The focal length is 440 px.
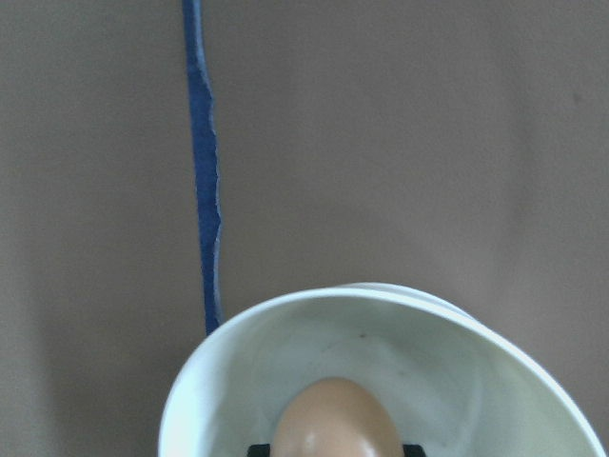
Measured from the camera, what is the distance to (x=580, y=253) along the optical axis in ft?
0.449

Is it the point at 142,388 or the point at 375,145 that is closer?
the point at 375,145

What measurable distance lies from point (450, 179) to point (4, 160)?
0.187 m

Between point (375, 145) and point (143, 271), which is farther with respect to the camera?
point (143, 271)

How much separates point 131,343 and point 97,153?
0.081m

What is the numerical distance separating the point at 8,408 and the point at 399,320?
0.203m

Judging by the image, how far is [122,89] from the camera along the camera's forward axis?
6.76 inches

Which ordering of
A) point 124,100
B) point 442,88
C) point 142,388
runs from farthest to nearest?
point 142,388 → point 124,100 → point 442,88

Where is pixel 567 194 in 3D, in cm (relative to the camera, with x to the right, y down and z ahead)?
(8.0, -1.1, 13.5)

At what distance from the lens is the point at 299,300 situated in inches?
6.04

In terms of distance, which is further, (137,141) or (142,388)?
(142,388)

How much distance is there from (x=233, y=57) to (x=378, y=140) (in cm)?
6.0

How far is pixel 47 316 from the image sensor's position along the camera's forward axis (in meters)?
0.203

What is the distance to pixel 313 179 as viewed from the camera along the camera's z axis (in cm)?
15.7

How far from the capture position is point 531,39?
0.131 m

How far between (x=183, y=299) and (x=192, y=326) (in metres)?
0.012

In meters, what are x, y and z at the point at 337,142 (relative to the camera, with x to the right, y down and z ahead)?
(0.011, -0.030, 0.152)

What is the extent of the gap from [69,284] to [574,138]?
0.202 metres

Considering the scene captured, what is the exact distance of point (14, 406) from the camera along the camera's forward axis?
0.719 feet

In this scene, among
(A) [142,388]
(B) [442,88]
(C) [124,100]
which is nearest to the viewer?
(B) [442,88]

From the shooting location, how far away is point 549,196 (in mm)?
137

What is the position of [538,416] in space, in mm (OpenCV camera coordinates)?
(73, 58, 138)

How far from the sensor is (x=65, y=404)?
209 millimetres
